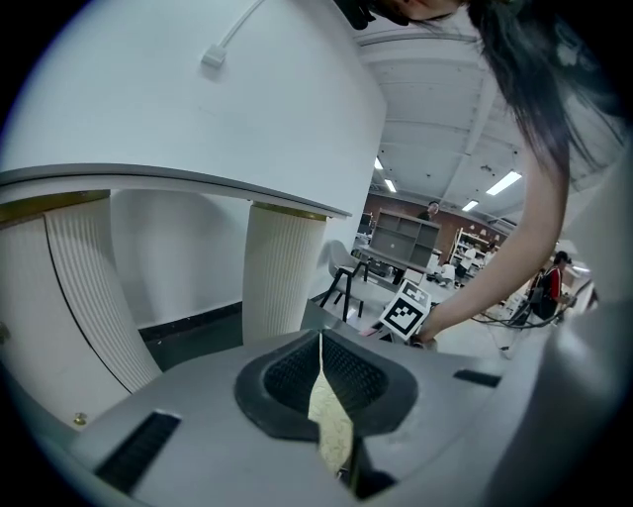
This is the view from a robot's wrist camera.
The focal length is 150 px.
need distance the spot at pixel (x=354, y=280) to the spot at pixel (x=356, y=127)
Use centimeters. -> The distance is about 158.2 centimeters.
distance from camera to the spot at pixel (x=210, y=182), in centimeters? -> That's 17.9 centimeters.
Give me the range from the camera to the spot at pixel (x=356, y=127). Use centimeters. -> Looks like 118.2 centimeters.
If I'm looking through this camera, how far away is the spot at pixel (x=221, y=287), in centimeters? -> Roughly 76.8 centimeters from the viewpoint.
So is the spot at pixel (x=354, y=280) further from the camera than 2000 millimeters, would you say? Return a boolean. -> False
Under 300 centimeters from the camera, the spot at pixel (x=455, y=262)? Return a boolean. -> False
